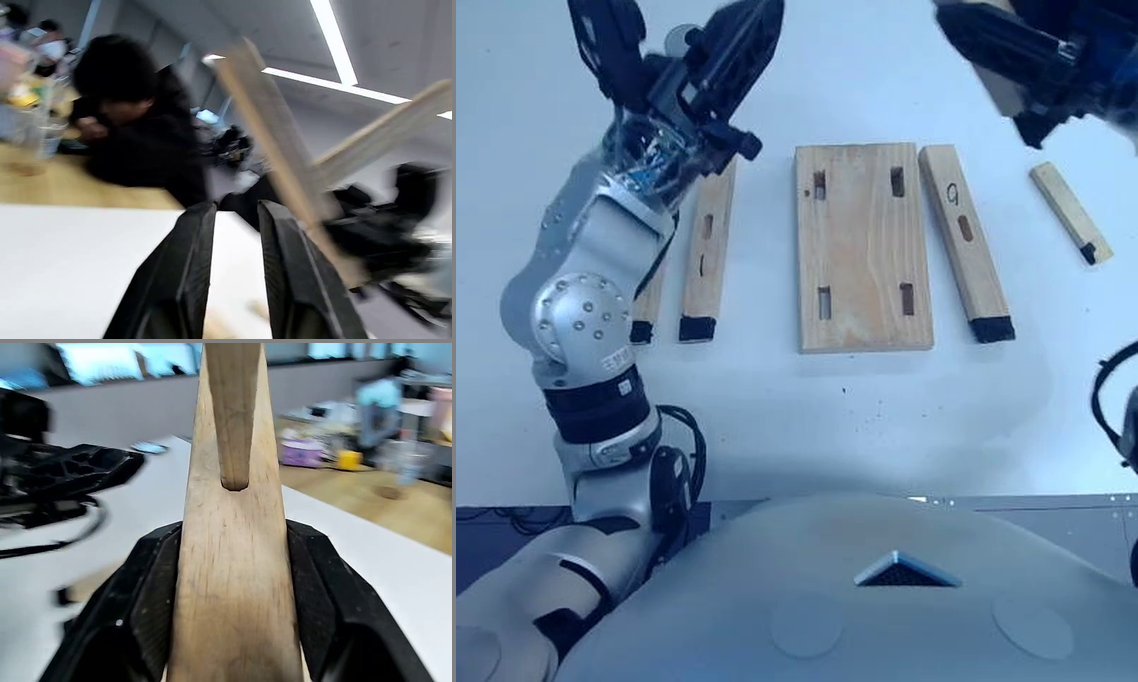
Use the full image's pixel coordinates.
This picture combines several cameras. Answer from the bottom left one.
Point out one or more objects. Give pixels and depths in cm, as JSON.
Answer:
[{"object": "held leg", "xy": [233, 611], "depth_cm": 7.0}, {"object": "joined crossbar", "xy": [233, 406], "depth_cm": 5.8}]

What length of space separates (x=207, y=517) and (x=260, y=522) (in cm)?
2.1

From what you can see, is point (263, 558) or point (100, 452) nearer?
point (263, 558)

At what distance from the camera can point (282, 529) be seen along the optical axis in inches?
3.29

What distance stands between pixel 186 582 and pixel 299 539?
42 mm

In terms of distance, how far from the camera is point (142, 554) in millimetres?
67

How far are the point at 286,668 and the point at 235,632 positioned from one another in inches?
0.72

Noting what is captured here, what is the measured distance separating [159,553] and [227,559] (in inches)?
0.94

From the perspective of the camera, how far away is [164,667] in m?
0.064

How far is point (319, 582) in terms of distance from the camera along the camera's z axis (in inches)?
2.30

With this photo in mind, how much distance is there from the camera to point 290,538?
8.2 centimetres

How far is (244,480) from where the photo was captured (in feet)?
0.280

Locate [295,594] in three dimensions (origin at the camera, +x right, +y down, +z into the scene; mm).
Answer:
(22, 26, 74)

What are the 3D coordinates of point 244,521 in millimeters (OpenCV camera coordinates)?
(5, 0, 84)

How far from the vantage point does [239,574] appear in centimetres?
7.5

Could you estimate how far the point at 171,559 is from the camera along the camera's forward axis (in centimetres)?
7.6

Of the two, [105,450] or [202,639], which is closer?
[202,639]
